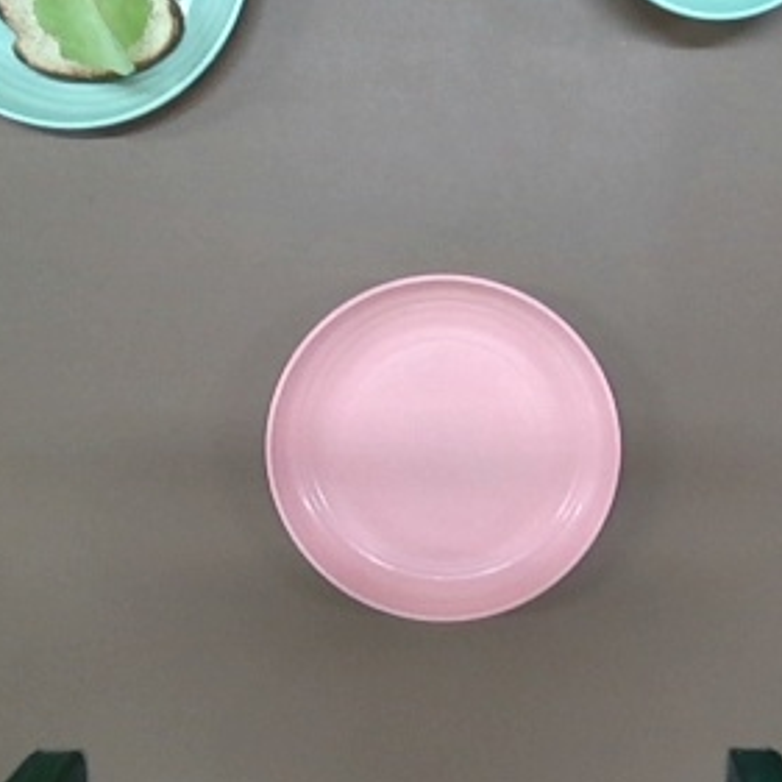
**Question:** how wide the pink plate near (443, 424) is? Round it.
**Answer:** Approximately 20 centimeters.

